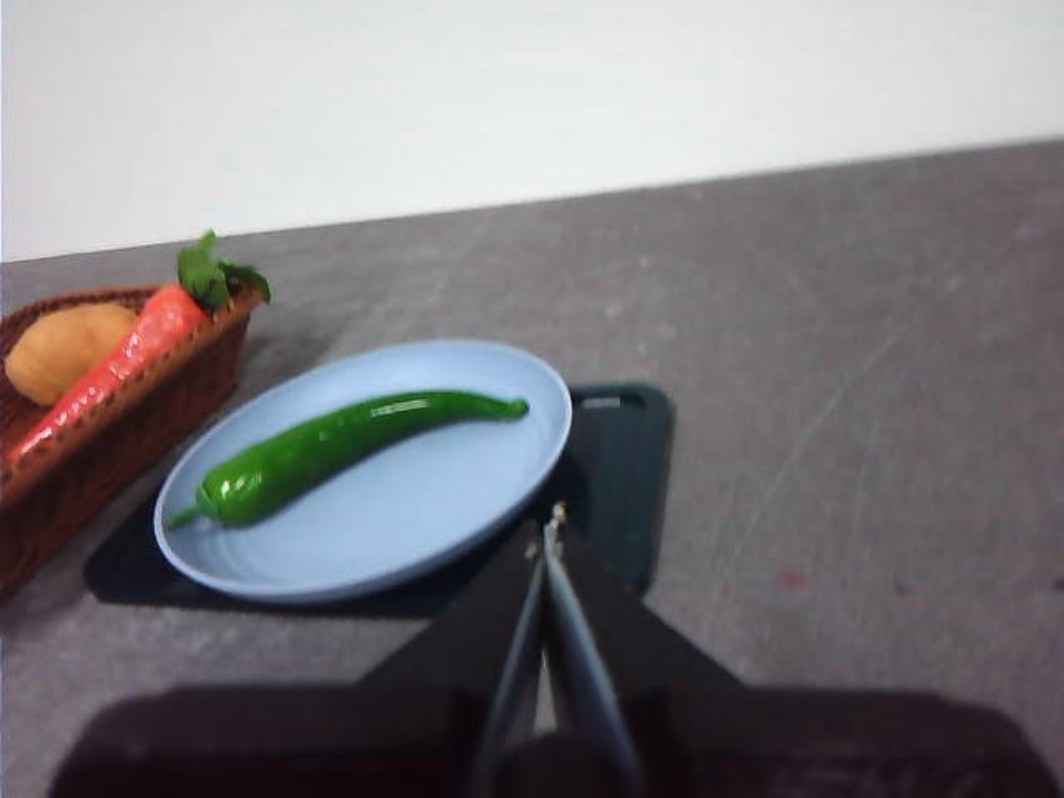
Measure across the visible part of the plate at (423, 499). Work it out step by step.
Actual size ≈ 19.2 cm
Opposite edges: (159, 542), (570, 404)
Size in the image = sqrt((570 - 159)^2 + (542 - 404)^2) = 434 px
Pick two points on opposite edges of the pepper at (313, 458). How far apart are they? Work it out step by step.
Actual size ≈ 15.2 cm
Opposite edges: (179, 511), (476, 394)
Size in the image = sqrt((476 - 179)^2 + (511 - 394)^2) = 319 px
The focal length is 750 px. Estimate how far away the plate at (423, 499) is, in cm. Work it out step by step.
Distance from the camera = focal length * actual size / size in the image = 750 * 19.2 / 434 = 33.2 cm
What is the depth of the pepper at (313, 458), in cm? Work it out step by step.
Distance from the camera = focal length * actual size / size in the image = 750 * 15.2 / 319 = 35.7 cm
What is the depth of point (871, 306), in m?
0.446
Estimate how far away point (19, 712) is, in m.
0.294
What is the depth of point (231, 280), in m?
0.491
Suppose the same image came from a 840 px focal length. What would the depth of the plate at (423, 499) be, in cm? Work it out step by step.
Distance from the camera = focal length * actual size / size in the image = 840 * 19.2 / 434 = 37.2 cm
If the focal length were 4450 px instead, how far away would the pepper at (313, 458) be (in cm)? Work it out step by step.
Distance from the camera = focal length * actual size / size in the image = 4450 * 15.2 / 319 = 212.0 cm
